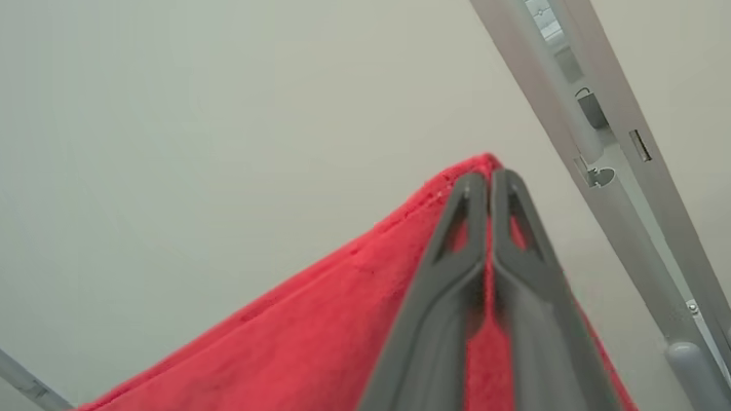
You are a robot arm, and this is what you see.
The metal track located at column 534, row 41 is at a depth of 40.0 centimetres.
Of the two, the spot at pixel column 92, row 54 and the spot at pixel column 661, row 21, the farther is the spot at pixel column 92, row 54.
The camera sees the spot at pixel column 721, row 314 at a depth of 47.6 centimetres.
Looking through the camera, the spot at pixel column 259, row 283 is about 66.8 centimetres away.
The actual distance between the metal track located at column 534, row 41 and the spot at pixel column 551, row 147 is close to 9.9 centimetres.
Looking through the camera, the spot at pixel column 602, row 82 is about 39.4 centimetres away.
